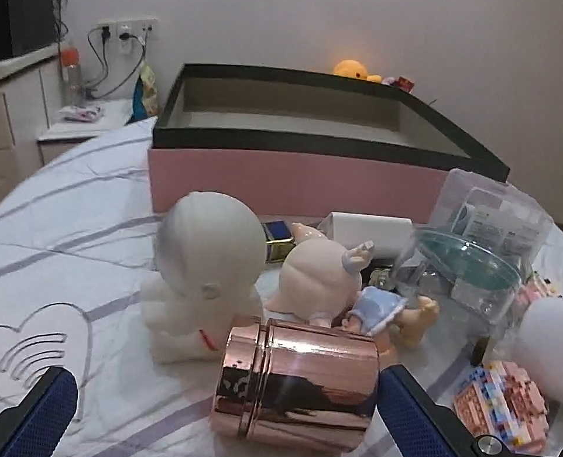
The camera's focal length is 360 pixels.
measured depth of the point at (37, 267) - 0.161 m.
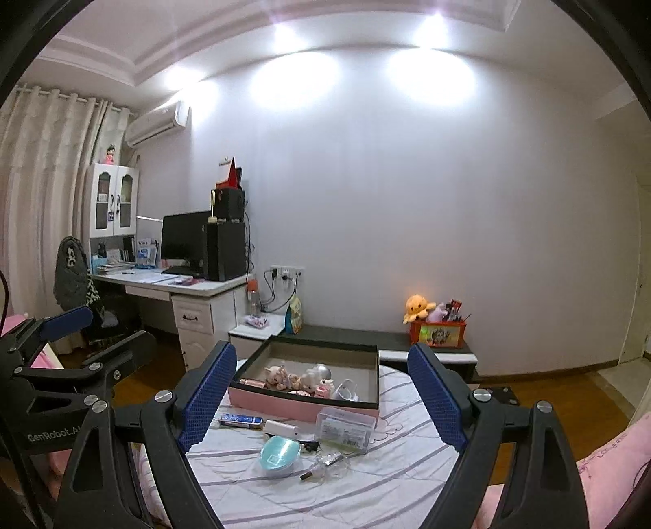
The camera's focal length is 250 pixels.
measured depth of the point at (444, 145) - 1.286 m.
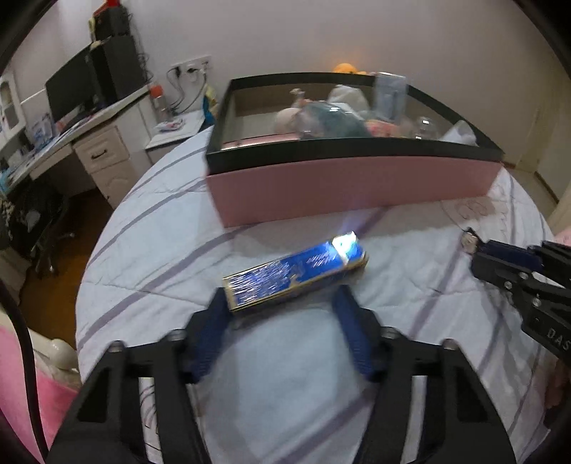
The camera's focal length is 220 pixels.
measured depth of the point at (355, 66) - 0.946 m.
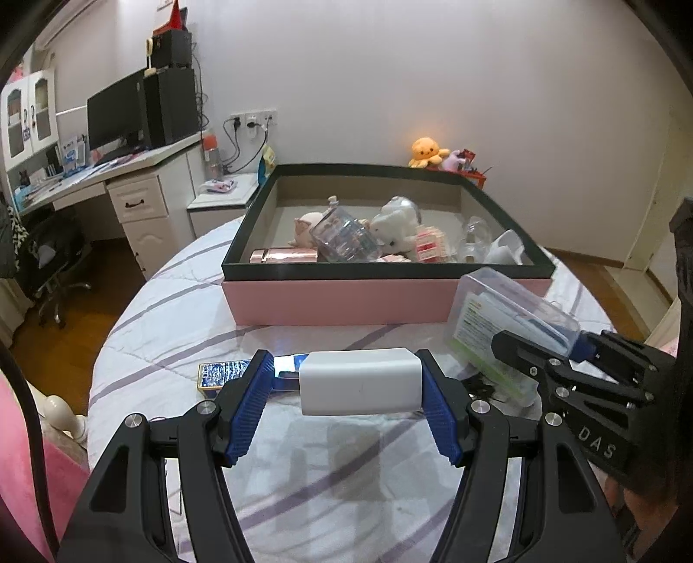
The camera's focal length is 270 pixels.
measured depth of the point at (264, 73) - 0.916 m.
